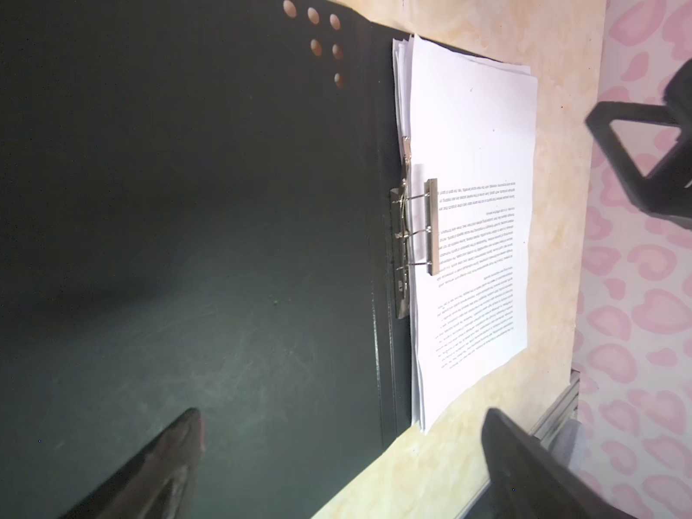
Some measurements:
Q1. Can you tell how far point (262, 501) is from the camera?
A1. About 7.2 inches

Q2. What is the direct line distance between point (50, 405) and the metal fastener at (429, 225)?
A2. About 9.2 inches

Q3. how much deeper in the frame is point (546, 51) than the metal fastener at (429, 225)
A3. About 5.0 inches

